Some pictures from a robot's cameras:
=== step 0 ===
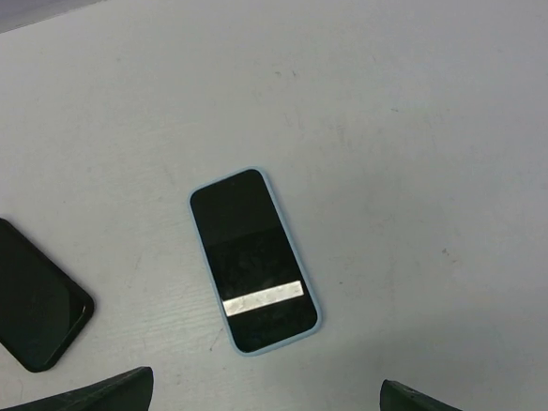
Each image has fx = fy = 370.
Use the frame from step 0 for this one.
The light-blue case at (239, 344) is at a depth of 292 mm.
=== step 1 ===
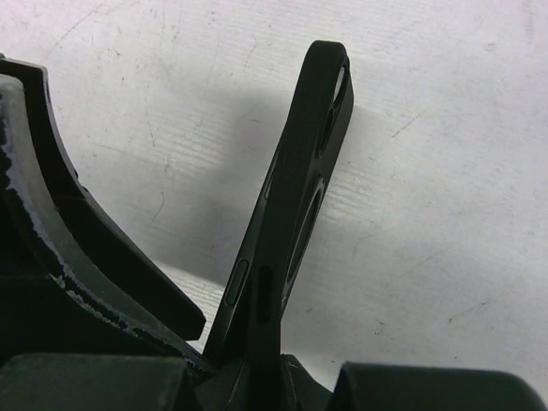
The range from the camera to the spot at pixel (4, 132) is 63 mm.
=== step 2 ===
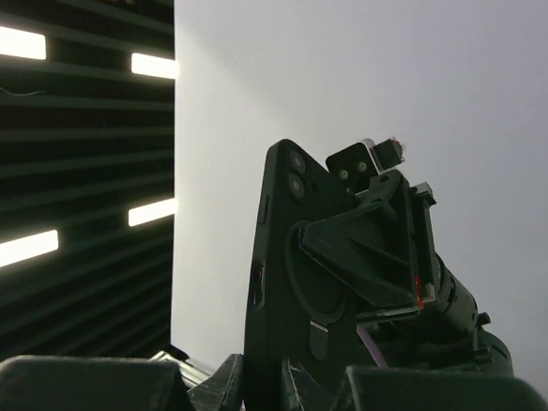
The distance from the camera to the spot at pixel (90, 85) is 2278 mm.
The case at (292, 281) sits 158 mm from the camera.
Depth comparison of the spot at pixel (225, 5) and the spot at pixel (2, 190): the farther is the spot at pixel (2, 190).
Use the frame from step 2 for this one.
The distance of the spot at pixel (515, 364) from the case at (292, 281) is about 647 mm.
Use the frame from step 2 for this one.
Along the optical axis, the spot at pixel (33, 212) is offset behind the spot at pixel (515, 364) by 1550 mm.
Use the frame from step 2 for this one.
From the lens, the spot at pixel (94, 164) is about 2424 mm away.
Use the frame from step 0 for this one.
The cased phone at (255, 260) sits 294 mm from the camera.
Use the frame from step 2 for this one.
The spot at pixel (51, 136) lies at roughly 2133 mm from the camera.
